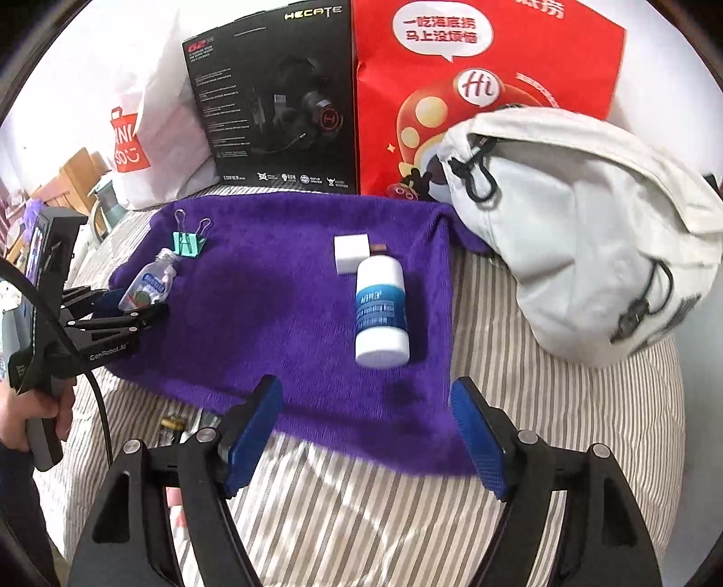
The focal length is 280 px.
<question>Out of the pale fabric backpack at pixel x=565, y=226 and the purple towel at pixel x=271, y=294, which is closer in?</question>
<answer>The pale fabric backpack</answer>
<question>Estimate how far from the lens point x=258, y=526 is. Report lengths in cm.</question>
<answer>13.6 cm</answer>
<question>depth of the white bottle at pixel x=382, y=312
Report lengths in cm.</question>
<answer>18.2 cm</answer>
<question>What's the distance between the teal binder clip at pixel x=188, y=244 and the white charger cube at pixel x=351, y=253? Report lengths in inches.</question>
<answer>7.4 in</answer>
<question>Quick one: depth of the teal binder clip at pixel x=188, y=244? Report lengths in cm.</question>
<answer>25.4 cm</answer>
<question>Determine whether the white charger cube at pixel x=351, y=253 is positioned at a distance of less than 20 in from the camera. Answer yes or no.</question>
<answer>Yes</answer>
